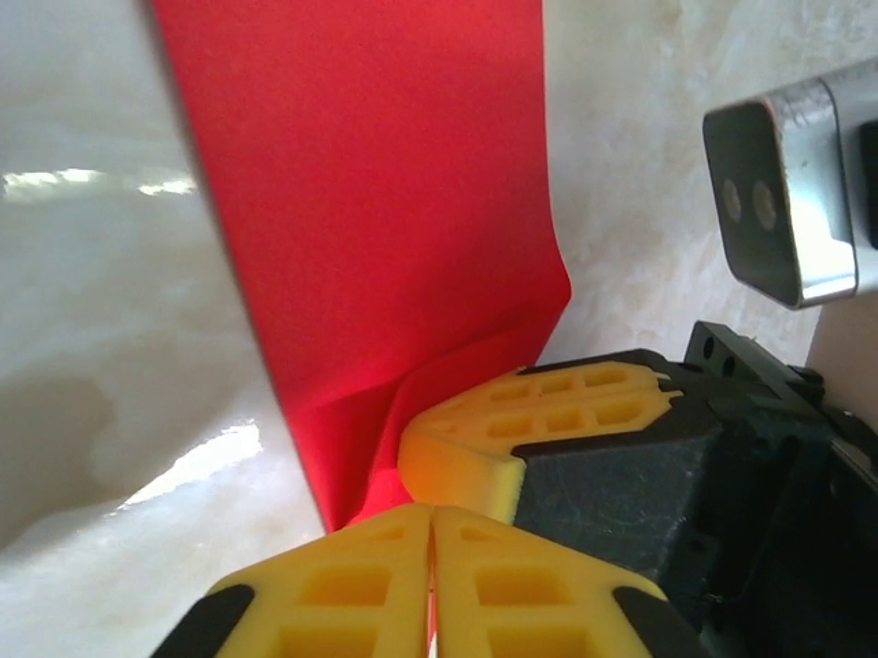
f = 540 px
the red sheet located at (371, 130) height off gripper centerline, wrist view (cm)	6.1 up
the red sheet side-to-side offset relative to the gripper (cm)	1.3 to the left
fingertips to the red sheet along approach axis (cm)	4.7
